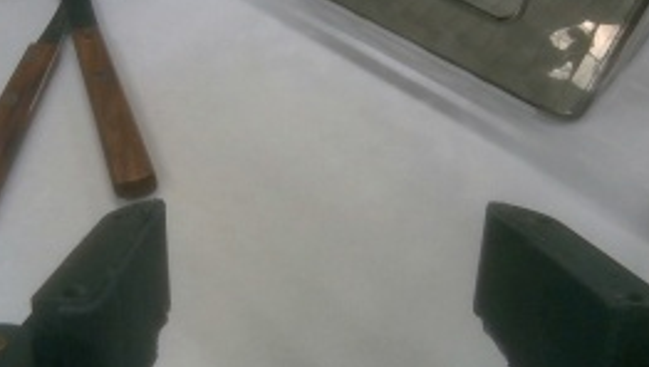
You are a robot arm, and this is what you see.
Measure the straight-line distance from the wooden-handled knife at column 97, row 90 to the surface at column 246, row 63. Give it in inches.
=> Around 2.6 inches.
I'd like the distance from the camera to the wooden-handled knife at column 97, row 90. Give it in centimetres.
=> Around 21.7 centimetres.
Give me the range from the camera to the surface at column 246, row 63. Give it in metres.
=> Around 0.240 metres.
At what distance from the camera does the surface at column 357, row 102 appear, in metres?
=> Around 0.226 metres.
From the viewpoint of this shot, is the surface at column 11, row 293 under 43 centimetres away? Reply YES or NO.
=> YES.
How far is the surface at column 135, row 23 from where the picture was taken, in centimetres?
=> Around 25.7 centimetres.
